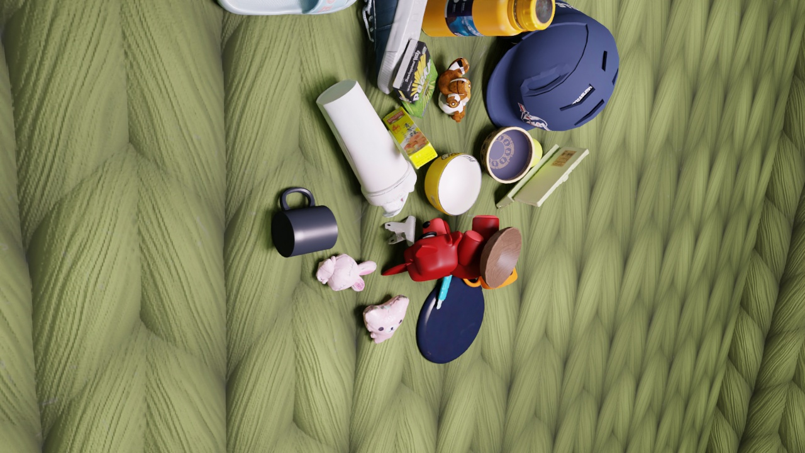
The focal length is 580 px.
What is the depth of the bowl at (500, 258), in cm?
103.9
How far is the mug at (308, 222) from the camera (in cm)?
89.6
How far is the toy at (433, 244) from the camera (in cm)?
106.8
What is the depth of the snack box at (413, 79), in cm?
95.4
